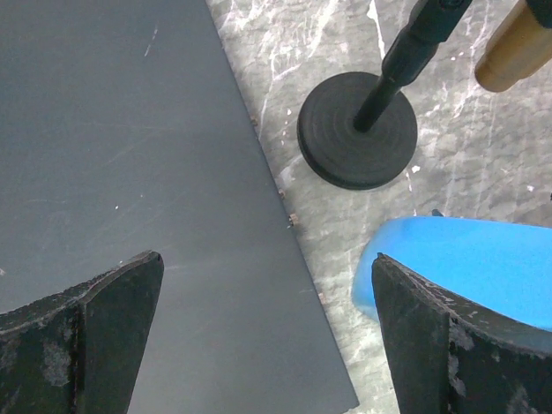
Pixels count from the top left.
What depth does the camera see the dark slab near column 85, row 158 at?
A: 9.9cm B: 17.0cm C: 29.1cm
C
Relative to where the hand is now, is the dark slab near column 85, row 158 left or right?
A: left B: right
A
